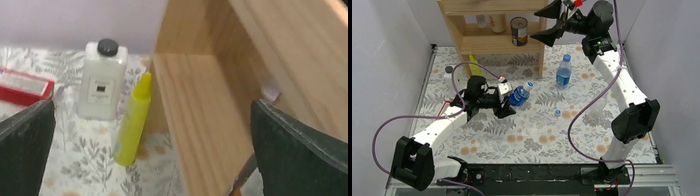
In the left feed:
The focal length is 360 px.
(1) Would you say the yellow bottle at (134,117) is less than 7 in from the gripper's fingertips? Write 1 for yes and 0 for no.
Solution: 0
